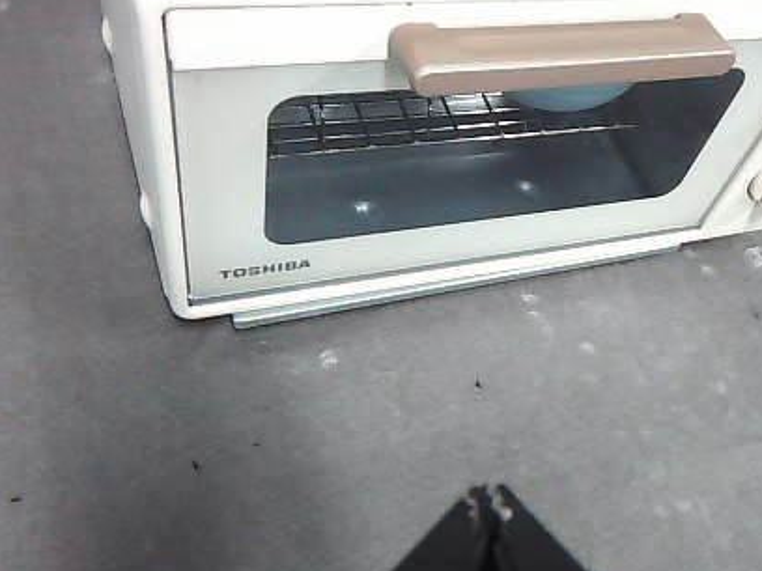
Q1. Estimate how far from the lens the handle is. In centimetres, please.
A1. 30.7cm

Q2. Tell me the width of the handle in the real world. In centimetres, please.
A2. 2.4cm

